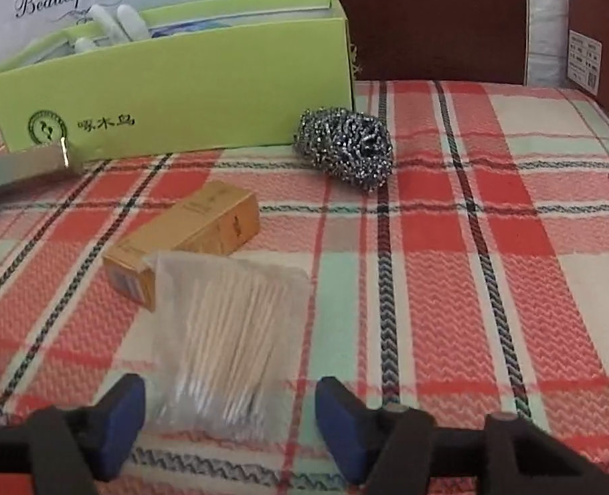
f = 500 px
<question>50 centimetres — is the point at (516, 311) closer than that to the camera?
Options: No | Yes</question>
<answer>Yes</answer>
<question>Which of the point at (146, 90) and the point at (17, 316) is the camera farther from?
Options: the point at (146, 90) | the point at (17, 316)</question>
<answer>the point at (146, 90)</answer>
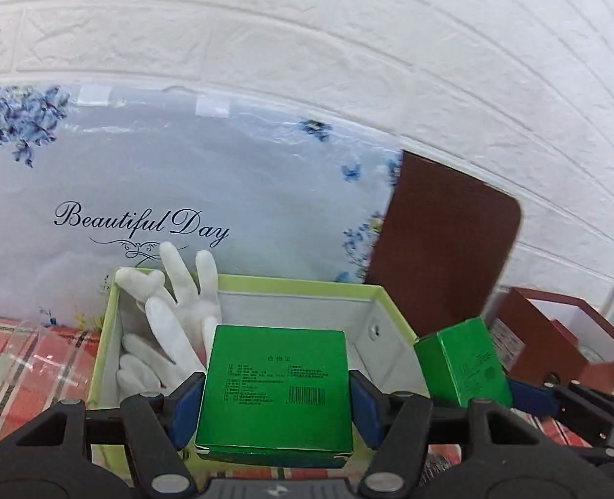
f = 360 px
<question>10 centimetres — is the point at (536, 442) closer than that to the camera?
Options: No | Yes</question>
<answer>Yes</answer>
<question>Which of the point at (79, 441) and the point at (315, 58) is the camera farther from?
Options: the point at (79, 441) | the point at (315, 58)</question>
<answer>the point at (315, 58)</answer>
